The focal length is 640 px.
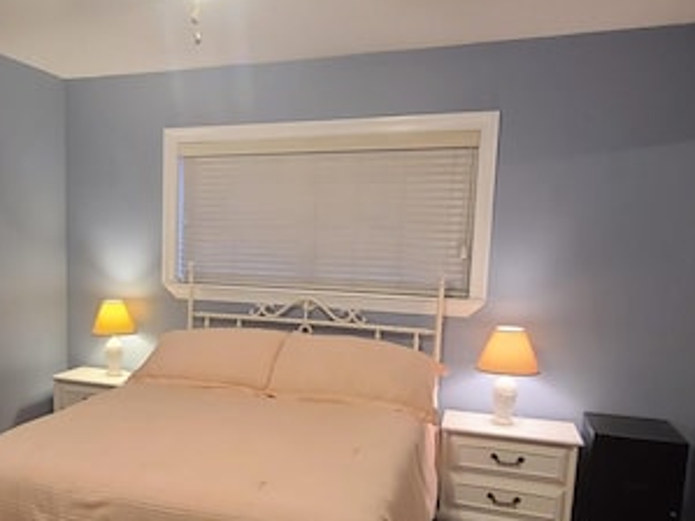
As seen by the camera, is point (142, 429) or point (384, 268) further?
point (384, 268)

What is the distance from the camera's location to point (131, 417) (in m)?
2.44

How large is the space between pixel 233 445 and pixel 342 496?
0.52 m

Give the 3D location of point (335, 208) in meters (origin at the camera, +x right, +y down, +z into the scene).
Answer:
(-0.09, -0.28, 3.70)

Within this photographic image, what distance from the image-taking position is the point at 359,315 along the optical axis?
12.0 feet

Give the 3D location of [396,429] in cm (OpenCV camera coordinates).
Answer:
(18, 68, 262)

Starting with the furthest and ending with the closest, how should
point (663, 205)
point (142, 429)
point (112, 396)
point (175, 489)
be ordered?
point (663, 205), point (112, 396), point (142, 429), point (175, 489)

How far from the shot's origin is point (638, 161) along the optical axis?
3.44 meters

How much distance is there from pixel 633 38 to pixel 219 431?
8.61ft

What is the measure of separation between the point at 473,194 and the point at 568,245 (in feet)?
1.68

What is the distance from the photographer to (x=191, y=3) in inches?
111

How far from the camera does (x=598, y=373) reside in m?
3.47

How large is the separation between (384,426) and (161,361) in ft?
4.13

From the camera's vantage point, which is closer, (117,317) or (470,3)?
(470,3)

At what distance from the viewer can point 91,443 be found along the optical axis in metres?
2.08

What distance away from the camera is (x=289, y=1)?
9.27ft

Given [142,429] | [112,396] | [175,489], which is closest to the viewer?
[175,489]

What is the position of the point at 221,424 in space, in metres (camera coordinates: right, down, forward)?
(-0.50, 0.65, 2.45)

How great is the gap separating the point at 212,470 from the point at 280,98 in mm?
2368

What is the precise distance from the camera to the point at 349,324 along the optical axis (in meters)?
3.63

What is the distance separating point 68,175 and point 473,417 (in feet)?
9.22

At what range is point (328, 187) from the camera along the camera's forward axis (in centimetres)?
371
